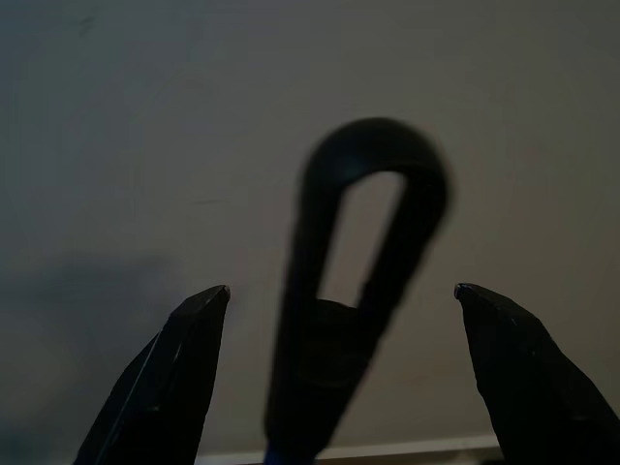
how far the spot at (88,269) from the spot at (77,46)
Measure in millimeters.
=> 151 mm.
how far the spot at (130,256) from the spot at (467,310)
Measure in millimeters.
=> 225 mm.
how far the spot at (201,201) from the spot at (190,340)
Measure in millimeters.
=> 165 mm.
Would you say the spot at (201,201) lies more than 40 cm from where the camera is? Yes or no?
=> No.
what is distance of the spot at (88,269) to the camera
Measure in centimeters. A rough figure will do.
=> 27 cm.
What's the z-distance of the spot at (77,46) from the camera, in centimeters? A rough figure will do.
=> 18 cm.
